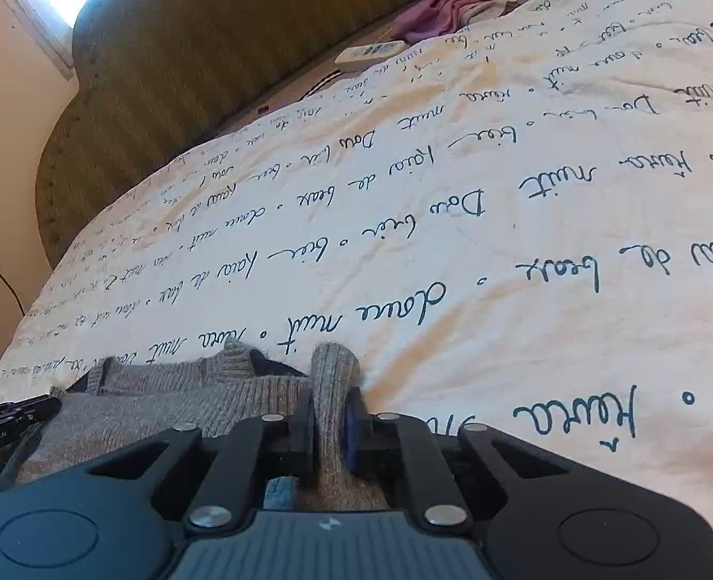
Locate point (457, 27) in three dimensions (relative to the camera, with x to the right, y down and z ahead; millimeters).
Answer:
(193, -485, 609)

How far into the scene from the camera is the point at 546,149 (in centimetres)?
20.9

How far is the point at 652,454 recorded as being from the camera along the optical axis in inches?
3.51

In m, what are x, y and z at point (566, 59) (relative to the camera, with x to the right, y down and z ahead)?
(0.182, -0.196, 0.266)

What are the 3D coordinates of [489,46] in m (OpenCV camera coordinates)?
(0.146, -0.260, 0.355)

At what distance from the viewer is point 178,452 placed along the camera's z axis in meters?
0.071

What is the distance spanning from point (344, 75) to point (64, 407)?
2.433 ft

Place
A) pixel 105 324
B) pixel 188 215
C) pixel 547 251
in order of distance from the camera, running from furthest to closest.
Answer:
pixel 188 215 > pixel 105 324 > pixel 547 251

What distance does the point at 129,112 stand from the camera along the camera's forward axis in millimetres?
833

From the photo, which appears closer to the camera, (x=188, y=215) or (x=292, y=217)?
(x=292, y=217)

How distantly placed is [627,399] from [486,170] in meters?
0.161

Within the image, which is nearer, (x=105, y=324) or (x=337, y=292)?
(x=337, y=292)

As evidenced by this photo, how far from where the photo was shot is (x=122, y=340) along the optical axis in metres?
0.317

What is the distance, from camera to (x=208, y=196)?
0.431m

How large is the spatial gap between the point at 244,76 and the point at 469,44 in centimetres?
78.4

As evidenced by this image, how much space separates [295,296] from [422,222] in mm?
86

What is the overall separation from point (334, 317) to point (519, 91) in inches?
9.05

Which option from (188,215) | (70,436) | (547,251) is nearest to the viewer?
(547,251)

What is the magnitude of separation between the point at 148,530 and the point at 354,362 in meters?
0.127

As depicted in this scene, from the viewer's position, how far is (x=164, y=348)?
268 mm

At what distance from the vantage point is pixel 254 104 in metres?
0.985

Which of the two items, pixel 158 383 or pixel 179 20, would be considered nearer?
pixel 158 383

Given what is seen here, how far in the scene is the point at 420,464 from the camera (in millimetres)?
72
